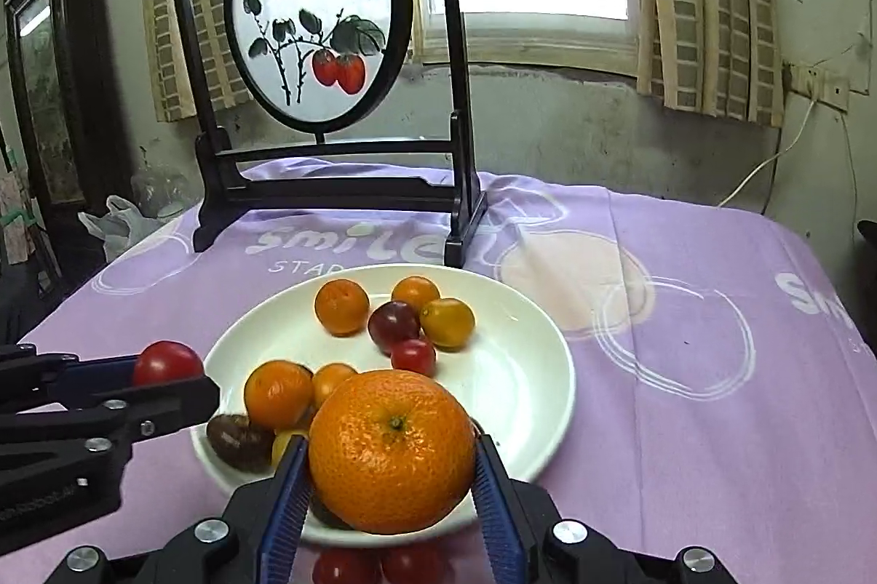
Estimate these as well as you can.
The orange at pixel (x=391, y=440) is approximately 4.1 cm in width.
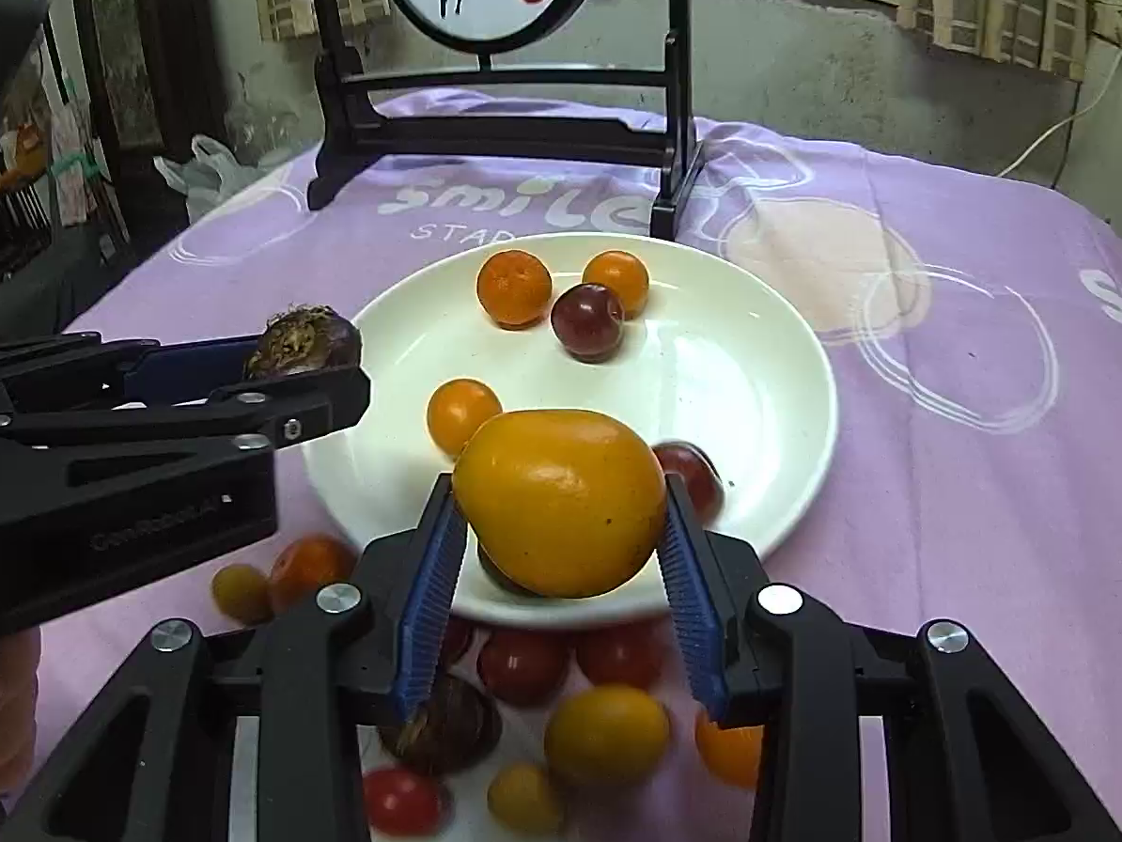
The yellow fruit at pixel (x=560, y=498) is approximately 3.8 cm in width.
